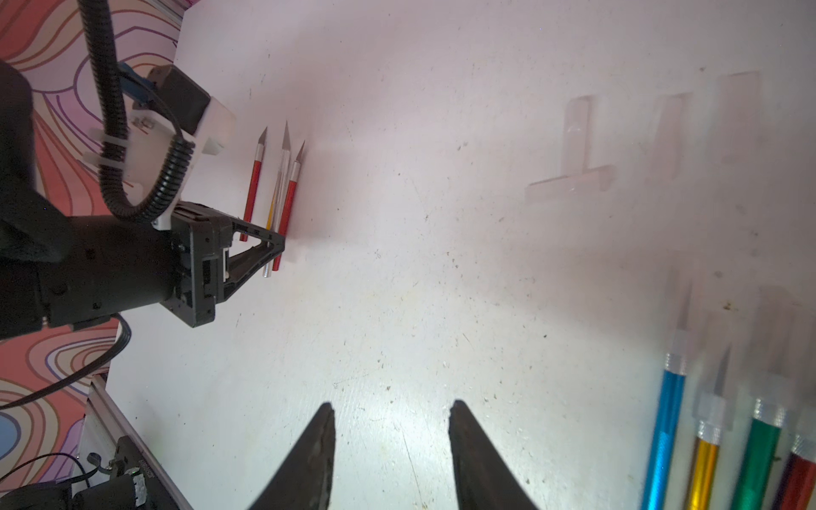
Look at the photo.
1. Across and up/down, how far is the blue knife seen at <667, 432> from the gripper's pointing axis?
Go 13.6 cm to the right and 5.0 cm down.
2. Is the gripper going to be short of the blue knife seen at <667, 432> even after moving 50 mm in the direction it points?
No
